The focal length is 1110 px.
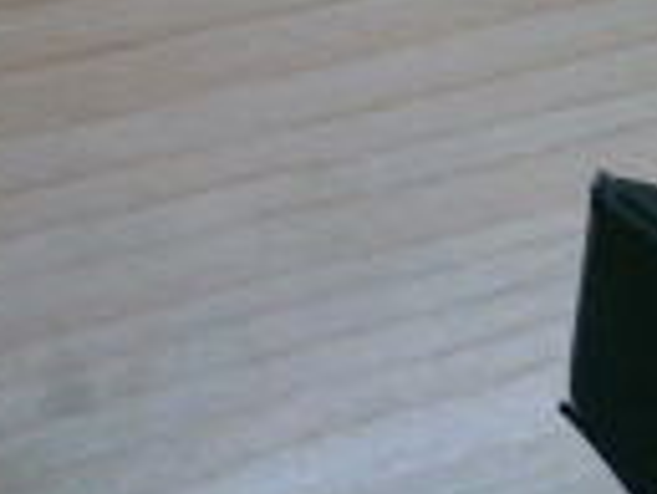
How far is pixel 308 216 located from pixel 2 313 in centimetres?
4.4

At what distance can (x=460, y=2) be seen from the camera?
180 mm

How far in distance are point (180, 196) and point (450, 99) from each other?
1.78 inches

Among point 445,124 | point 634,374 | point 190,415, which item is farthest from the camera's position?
point 445,124

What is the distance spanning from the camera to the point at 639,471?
0.319 ft

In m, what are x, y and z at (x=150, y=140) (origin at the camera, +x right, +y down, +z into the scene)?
(-0.026, -0.015, 0.155)

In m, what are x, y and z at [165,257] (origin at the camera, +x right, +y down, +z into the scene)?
(-0.022, 0.001, 0.147)

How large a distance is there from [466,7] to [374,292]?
0.178 ft

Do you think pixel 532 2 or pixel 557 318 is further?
pixel 532 2

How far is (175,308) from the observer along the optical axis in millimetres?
144

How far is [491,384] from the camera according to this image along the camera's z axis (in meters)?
0.150

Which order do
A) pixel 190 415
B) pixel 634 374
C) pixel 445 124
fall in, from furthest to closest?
pixel 445 124 > pixel 190 415 > pixel 634 374

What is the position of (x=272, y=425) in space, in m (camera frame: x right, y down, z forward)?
(-0.008, 0.022, 0.140)

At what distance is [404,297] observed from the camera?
0.153 m

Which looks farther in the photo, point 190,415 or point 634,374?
point 190,415

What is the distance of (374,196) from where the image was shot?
0.159 metres

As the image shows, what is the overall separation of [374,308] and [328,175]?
0.068 feet

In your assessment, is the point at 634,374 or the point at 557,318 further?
the point at 557,318

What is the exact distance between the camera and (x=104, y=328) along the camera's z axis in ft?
0.460

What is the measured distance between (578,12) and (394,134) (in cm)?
4.2

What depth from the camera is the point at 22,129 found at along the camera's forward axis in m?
0.150

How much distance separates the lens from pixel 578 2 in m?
0.186

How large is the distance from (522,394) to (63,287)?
2.41 inches
